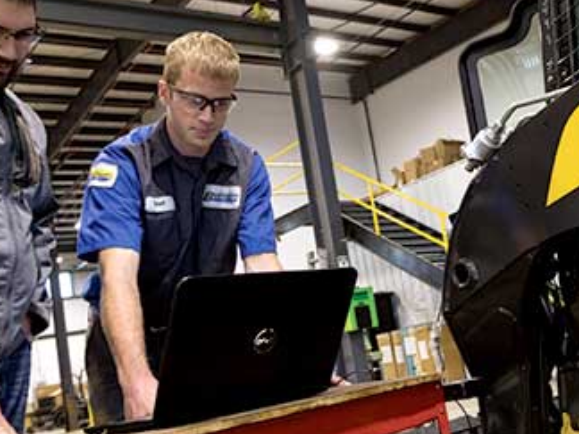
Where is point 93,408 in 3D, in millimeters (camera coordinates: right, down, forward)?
(-621, 627, 2668)

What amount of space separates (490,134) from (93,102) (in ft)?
40.9

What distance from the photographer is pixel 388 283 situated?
43.3ft

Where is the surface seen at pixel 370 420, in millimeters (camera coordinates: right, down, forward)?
(172, 426, 1599)

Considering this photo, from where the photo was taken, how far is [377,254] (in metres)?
12.5

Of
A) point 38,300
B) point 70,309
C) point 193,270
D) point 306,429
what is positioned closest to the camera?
point 306,429

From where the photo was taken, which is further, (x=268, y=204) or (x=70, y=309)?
(x=70, y=309)

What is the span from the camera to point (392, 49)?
1472cm

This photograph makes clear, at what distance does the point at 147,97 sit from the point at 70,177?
3964 mm

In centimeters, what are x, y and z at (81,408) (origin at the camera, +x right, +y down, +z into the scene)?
(-462, 438, 1868)

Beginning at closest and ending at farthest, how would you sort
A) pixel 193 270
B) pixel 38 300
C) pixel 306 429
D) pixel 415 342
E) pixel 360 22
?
pixel 306 429 → pixel 38 300 → pixel 193 270 → pixel 415 342 → pixel 360 22

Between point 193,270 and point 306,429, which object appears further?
point 193,270

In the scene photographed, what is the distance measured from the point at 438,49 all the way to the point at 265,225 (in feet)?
38.5

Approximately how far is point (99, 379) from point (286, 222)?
10.9 meters

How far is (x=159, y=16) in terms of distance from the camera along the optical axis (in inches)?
368

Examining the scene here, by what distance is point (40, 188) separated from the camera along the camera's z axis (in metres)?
2.25

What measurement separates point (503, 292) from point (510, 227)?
6.0 inches

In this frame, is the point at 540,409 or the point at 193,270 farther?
the point at 193,270

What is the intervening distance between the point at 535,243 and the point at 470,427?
96 cm

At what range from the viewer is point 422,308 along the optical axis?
12362 mm

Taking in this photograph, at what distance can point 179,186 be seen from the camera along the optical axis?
99.4 inches

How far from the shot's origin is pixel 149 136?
2.52 metres

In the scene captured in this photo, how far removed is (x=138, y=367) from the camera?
219 centimetres
